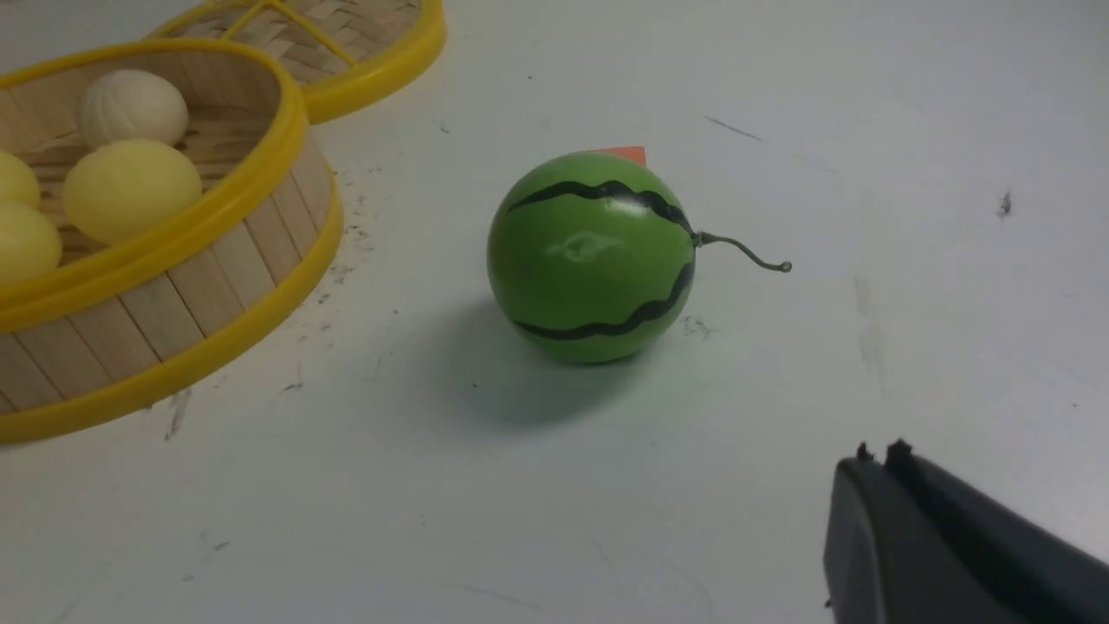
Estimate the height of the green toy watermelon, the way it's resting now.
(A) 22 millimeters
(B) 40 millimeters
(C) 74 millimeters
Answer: C
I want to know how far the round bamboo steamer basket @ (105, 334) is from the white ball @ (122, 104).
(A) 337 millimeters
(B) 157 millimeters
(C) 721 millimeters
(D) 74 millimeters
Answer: B
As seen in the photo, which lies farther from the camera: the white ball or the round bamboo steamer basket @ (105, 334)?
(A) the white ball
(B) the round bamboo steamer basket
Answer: A
